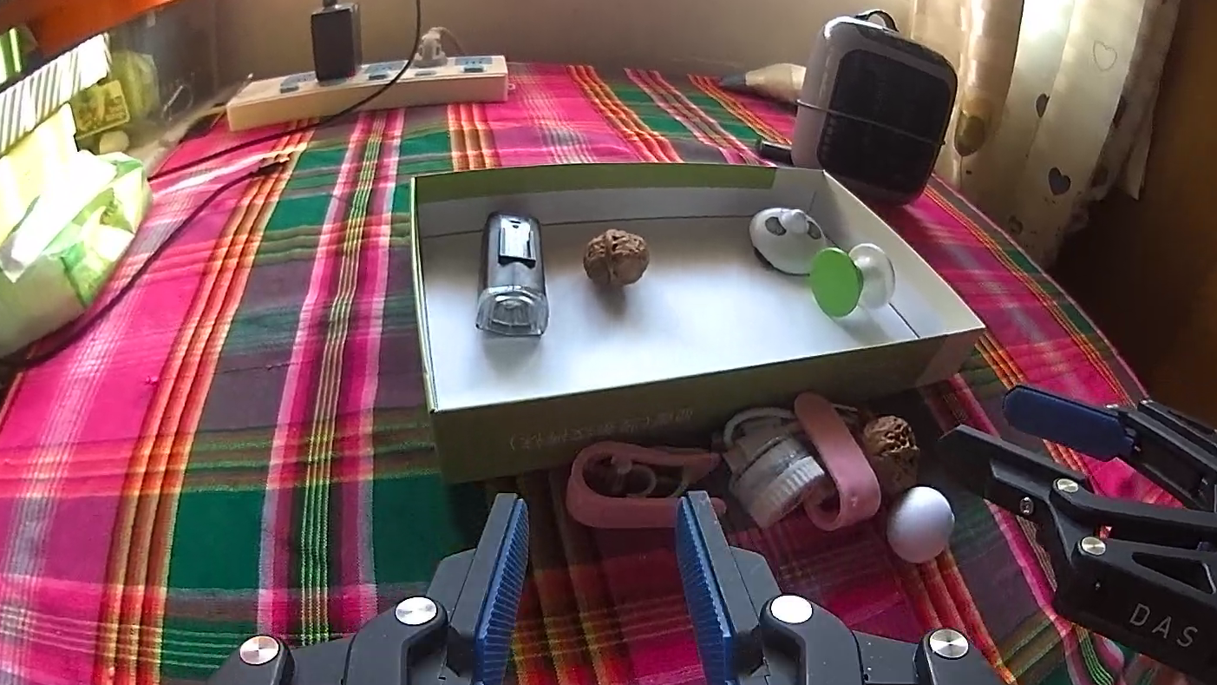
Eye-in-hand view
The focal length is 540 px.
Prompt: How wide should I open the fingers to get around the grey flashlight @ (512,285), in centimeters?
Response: about 2.4 centimeters

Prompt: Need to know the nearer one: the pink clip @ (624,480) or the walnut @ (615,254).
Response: the pink clip

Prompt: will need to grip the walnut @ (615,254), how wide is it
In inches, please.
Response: about 1.1 inches

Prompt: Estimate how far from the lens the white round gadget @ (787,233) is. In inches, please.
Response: about 10.3 inches

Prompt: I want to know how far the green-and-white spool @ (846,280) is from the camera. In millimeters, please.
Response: about 229 millimeters

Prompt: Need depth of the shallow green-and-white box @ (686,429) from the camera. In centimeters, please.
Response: about 17.5 centimeters

